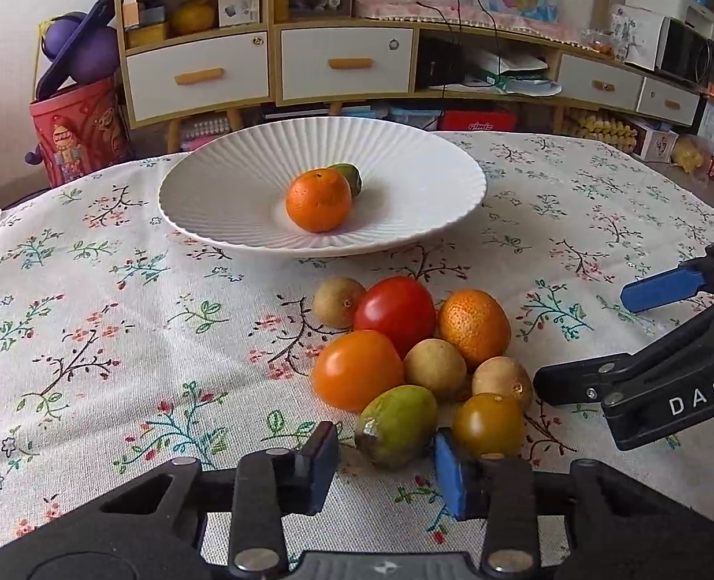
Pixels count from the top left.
**Question:** Of the spot at (571, 436) and the spot at (558, 0), which one is farther from the camera?
**Answer:** spot at (558, 0)

**Question:** Which one is less deep in the scene, the spot at (551, 49) or the spot at (419, 358)?
**Answer:** spot at (419, 358)

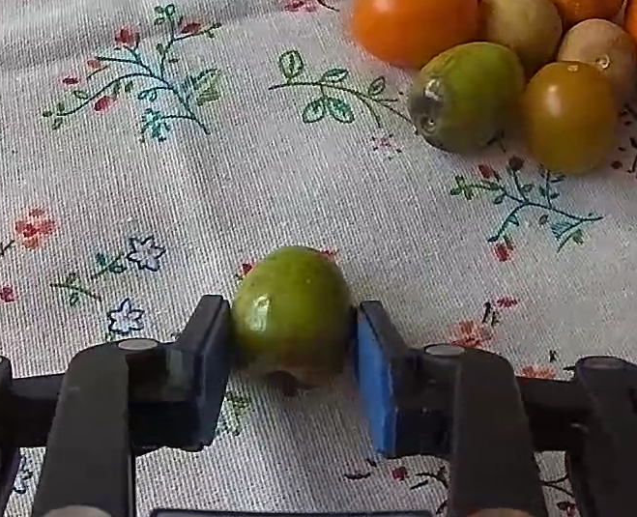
**Question:** Of the spot at (310, 315) and the spot at (589, 287), which one is farther from the camera?
**Answer:** spot at (589, 287)

**Question:** Which one is less deep in the scene, the spot at (387, 75) or the spot at (233, 376)?
**Answer:** spot at (233, 376)

